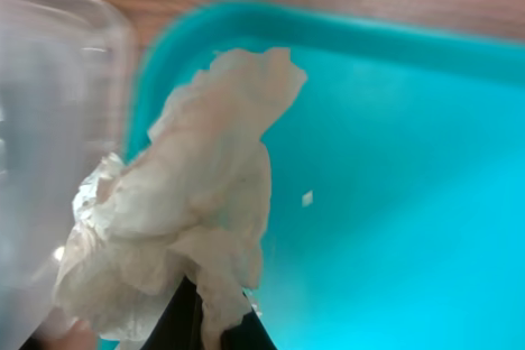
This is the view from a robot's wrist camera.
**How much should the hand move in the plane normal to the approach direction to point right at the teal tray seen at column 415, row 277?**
right: 4.0 in and down: 2.3 in

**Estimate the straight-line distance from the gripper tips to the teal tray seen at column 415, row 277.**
5.3 in

